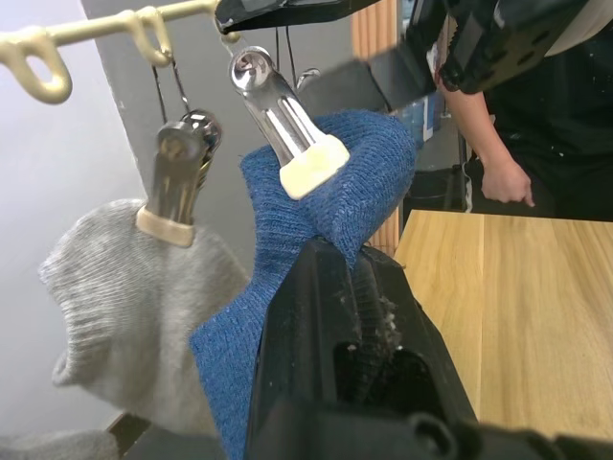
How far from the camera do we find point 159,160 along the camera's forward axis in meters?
0.19

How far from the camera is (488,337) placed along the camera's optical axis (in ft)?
1.05

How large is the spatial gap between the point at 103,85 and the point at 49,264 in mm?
659

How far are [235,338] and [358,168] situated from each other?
0.177 ft

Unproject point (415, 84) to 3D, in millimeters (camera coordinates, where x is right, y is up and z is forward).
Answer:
(40, 53, 139)

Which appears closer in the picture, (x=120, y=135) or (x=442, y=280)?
(x=442, y=280)

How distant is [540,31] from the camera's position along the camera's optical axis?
0.10 metres

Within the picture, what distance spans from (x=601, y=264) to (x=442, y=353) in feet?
1.26

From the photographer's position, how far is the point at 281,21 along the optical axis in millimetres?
118

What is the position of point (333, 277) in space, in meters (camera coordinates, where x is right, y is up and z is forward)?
(0.005, -0.009, 0.071)

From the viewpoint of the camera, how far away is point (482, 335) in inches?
12.70

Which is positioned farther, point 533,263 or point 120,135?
point 120,135

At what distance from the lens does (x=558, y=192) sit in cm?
83.5

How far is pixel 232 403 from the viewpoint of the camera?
0.09 m

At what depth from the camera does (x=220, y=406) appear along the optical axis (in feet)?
0.31

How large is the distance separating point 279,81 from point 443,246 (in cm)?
37.7

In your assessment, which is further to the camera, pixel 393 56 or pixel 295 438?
pixel 393 56

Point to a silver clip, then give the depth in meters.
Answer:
(287, 125), 0.108 meters
